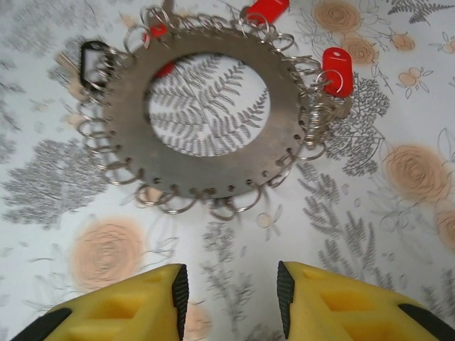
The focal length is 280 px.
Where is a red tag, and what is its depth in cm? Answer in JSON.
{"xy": [337, 62], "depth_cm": 20.5}
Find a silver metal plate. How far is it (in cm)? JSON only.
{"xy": [166, 167], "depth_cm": 17.1}
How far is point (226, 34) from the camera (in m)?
0.215
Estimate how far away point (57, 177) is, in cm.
17.0
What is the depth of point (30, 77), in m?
0.202
